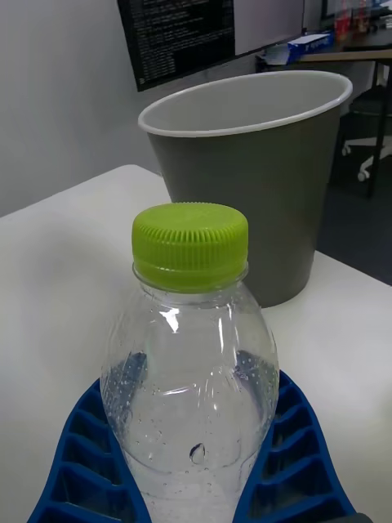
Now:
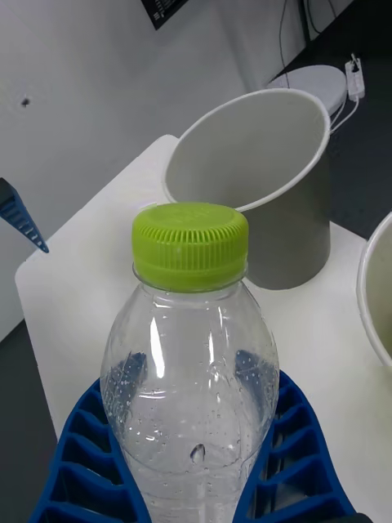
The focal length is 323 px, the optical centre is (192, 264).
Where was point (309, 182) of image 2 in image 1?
[330, 130]
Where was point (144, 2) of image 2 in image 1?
[134, 65]
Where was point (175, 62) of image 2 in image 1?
[147, 133]
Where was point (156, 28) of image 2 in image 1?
[139, 90]
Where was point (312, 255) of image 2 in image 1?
[300, 259]
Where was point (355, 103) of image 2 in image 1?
hidden
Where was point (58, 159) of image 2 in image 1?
[0, 184]
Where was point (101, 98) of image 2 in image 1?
[67, 140]
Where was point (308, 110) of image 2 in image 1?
[317, 89]
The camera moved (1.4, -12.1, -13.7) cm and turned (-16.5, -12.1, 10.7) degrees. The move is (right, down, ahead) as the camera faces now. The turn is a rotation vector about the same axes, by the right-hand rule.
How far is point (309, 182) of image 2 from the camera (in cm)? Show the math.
Match in image 1: (330, 130)
Lens distortion: small
Without the rotation = (330, 130) rotated by (16.5, 12.1, -10.7) degrees = (414, -70)
Disparity in y = -70 - 182 = -252 px
Pixels from centre = -70 - 264 = -334 px
Depth = (focal length * move down - pixels from centre * move ahead) / disparity = (323 * (-12.1) - (-334) * (-13.7)) / (-252) = (-3908.3 - 4575.8) / (-252) = -8484.1 / (-252) = 33.7 cm
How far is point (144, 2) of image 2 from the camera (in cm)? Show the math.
Match in image 1: (134, 65)
Lens distortion: too large to triangulate
Estimated depth: about 116.7 cm
